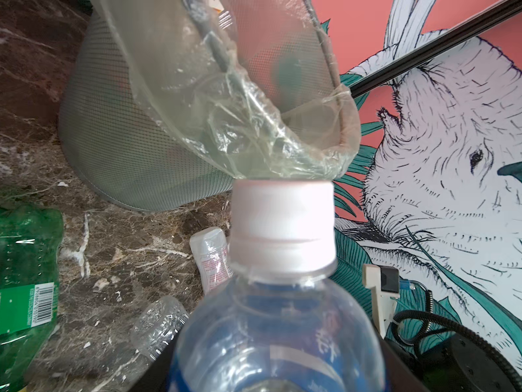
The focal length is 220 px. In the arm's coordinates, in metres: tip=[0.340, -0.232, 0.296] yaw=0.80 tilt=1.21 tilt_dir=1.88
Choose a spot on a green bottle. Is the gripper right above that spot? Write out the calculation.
Green bottle: at (11, 239)
Where the gripper would land: (71, 323)
Offset right in the image ≈ -0.076 m
Offset up in the image ≈ 0.058 m
Image right, in the arm's axes = (cos(yaw), sin(yaw)) = (cos(0.80), sin(0.80)) = (0.697, 0.717)
Image up, in the arm's axes = (-sin(yaw), cos(yaw)) = (-0.717, 0.697)
Move = offset right × image right + offset up × image up = -0.076 × (0.697, 0.717) + 0.058 × (-0.717, 0.697) = (-0.095, -0.014) m
New position = tip + move = (0.340, -0.232) + (-0.095, -0.014) = (0.245, -0.246) m
Distance to move = √((-0.095)² + (-0.014)²) = 0.096 m
Lined up (within 0.02 m)? 0.096 ≥ 0.02, so no
